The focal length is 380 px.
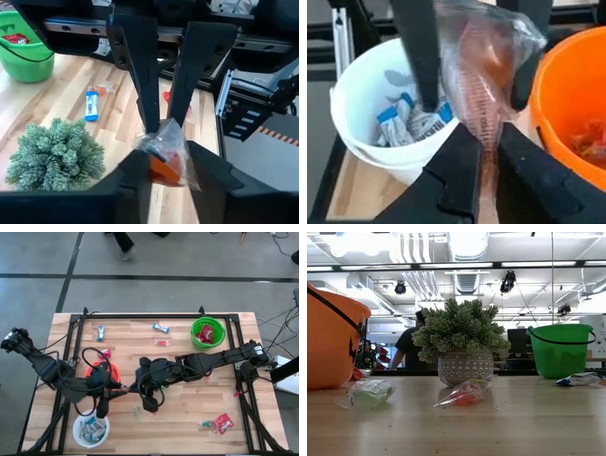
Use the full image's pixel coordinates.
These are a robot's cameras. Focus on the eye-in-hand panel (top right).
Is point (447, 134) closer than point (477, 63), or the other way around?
point (477, 63)

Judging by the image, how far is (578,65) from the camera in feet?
1.23

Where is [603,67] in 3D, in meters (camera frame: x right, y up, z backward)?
(0.149, 0.046, -0.385)

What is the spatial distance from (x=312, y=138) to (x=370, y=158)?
1.34 metres

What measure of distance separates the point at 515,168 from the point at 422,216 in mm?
27

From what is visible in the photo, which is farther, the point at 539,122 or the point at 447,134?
the point at 447,134

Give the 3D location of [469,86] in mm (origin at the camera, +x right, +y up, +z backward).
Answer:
(3, 7, -98)

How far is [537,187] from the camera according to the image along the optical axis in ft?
0.23

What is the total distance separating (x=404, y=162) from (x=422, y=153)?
0.067 feet

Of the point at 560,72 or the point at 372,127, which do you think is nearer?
the point at 560,72

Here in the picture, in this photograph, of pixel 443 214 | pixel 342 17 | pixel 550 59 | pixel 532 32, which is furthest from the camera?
pixel 342 17

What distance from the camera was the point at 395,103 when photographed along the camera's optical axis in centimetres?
47.3

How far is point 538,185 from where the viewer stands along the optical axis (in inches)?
2.81

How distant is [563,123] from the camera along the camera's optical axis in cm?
41.9

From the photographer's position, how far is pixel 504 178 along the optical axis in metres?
0.09

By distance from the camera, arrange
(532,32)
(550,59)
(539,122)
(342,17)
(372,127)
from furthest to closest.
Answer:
(342,17), (372,127), (550,59), (539,122), (532,32)

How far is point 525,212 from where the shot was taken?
77 mm

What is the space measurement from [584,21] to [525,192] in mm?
530

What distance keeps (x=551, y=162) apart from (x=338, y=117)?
0.33m

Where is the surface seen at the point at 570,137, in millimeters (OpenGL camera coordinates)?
(126, -28, -426)

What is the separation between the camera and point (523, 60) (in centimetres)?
9.7

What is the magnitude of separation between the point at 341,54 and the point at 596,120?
32.9 cm

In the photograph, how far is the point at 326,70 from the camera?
6.038 ft
